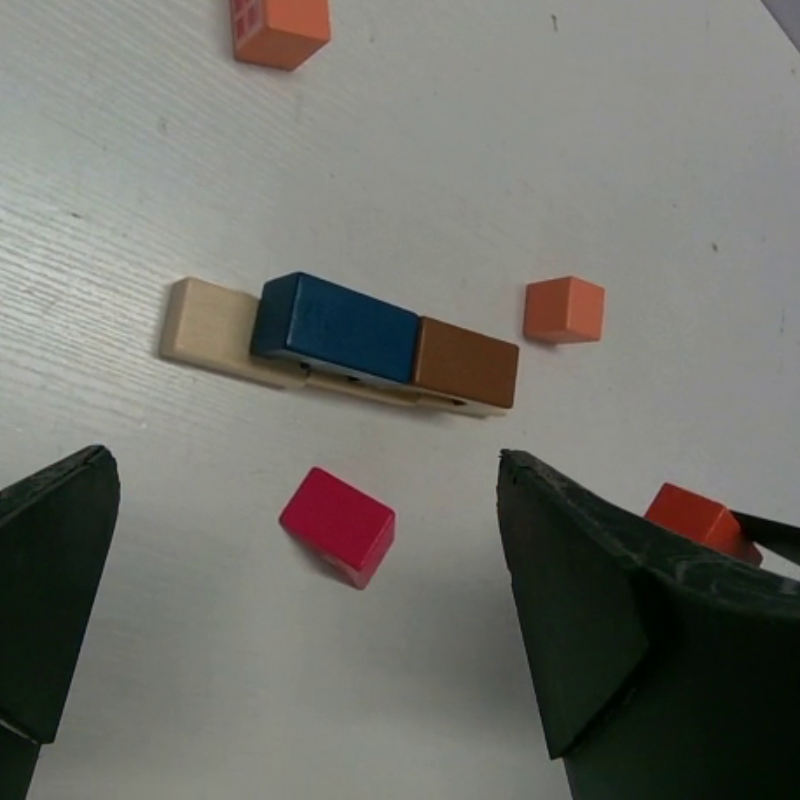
[request] If x increases rightward in the image, is the image x of the pale tan block seen at (208, 324) minus the image x of the red block seen at (339, 521) positive or negative?
[reply] negative
[request] Which way would a fan aimed from the red block seen at (339, 521) at the pale tan block seen at (208, 324) push the air, right or left as seen by the camera?
[reply] left
